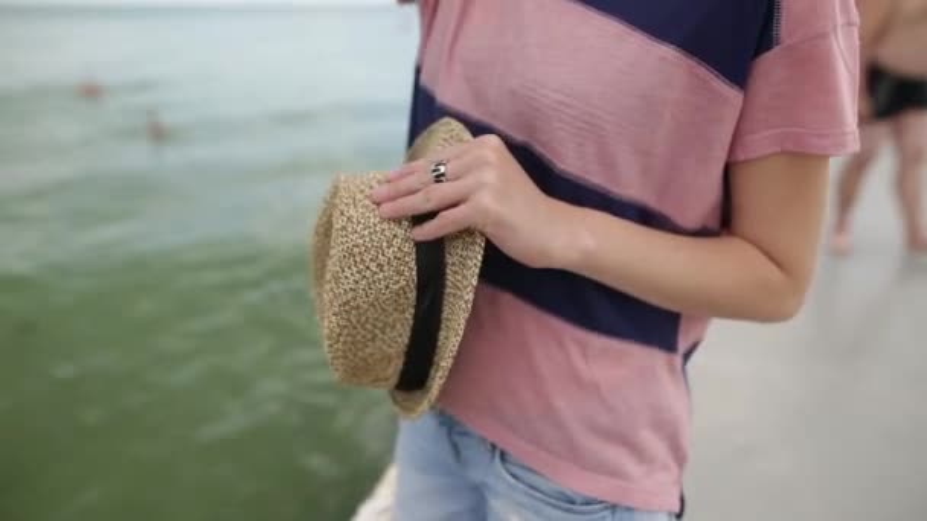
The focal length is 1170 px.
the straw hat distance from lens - 104.8 centimeters
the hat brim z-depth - 105.3 centimeters
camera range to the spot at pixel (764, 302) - 106.7 centimeters
